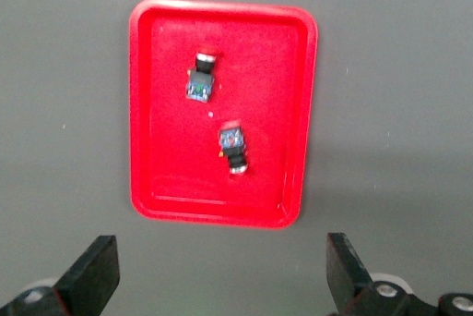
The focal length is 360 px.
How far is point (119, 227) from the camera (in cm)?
60.1
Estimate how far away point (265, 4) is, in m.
0.52
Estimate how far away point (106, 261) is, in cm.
14.0
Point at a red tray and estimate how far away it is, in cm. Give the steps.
Pixel: (263, 44)
Endpoints: (210, 222), (225, 3)
Span in pixels = sqrt((225 - 210)**2 + (222 - 3)**2) = 220 px
True span ~ 32.9 cm
Depth = focal length * true span / span in pixels = 360 * 32.9 / 220 = 53.8 cm
